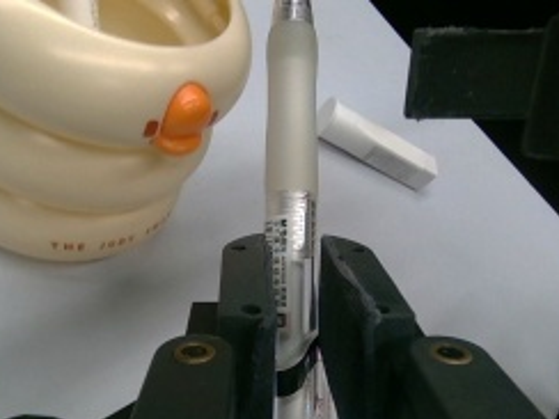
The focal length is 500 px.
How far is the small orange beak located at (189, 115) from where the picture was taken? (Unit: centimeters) approx. 13.6 cm
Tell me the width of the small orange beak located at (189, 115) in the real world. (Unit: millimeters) approx. 13 mm
